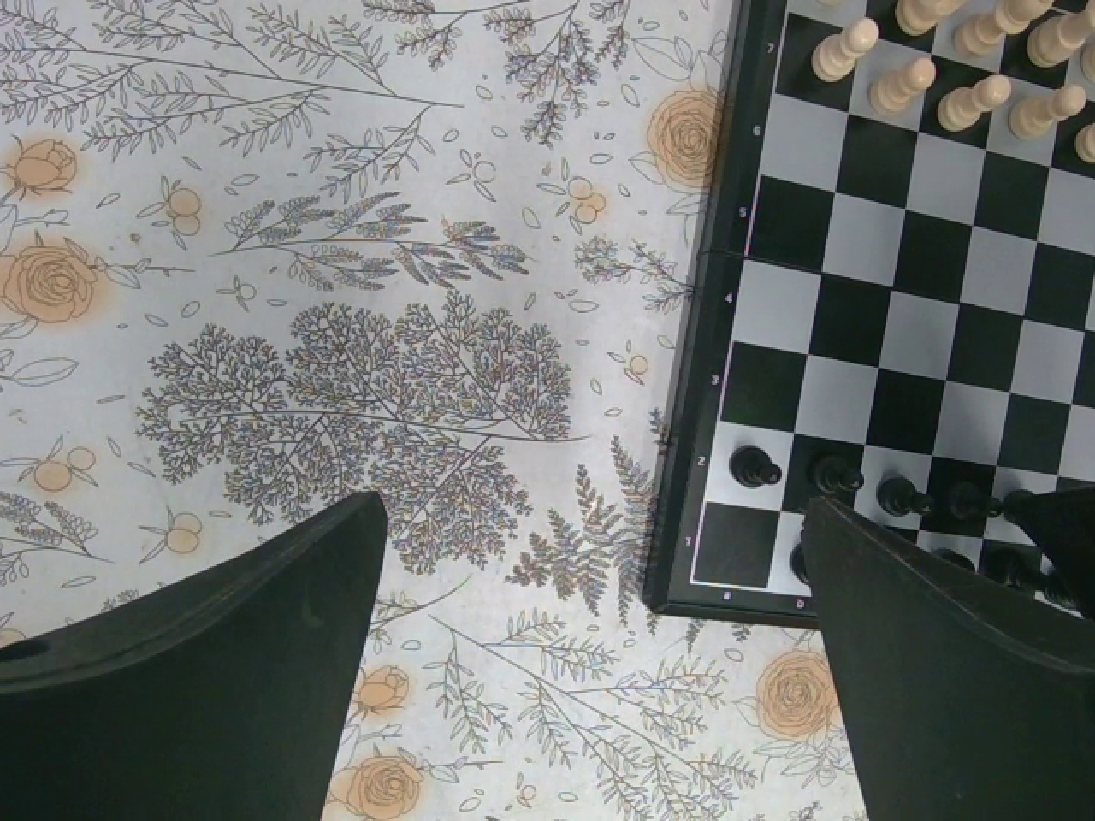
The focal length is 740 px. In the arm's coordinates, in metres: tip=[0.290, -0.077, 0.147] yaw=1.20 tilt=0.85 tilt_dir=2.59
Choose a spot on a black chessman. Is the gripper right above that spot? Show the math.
Black chessman: at (751, 469)
Where the gripper would land: (526, 451)
Error right in the picture: about 0.085 m
Error up in the picture: about -0.006 m
Picture right, in the arm's axes = (cos(yaw), sin(yaw)) = (cos(1.20), sin(1.20)) = (0.362, 0.932)
Picture up, in the arm's axes = (-sin(yaw), cos(yaw)) = (-0.932, 0.362)
Move = error right * picture right + error up * picture up = 0.085 * (0.362, 0.932) + (-0.006) * (-0.932, 0.362) = (0.036, 0.077) m
Target = tip + move = (0.290, -0.077) + (0.036, 0.077) = (0.326, 0.000) m
Length of the move = sqrt(0.036^2 + 0.077^2) = 0.085 m
Lined up (within 0.02 m)? 0.085 >= 0.02, so no
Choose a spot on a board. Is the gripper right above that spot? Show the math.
Board: at (979, 307)
Where the gripper would land: (526, 451)
Error right in the picture: about 0.186 m
Error up in the picture: about 0.060 m
Picture right, in the arm's axes = (cos(yaw), sin(yaw)) = (cos(1.20), sin(1.20)) = (0.362, 0.932)
Picture up, in the arm's axes = (-sin(yaw), cos(yaw)) = (-0.932, 0.362)
Move = error right * picture right + error up * picture up = 0.186 * (0.362, 0.932) + 0.060 * (-0.932, 0.362) = (0.011, 0.195) m
Target = tip + move = (0.290, -0.077) + (0.011, 0.195) = (0.301, 0.118) m
Length of the move = sqrt(0.011^2 + 0.195^2) = 0.195 m
Lined up (within 0.02 m)? 0.195 >= 0.02, so no
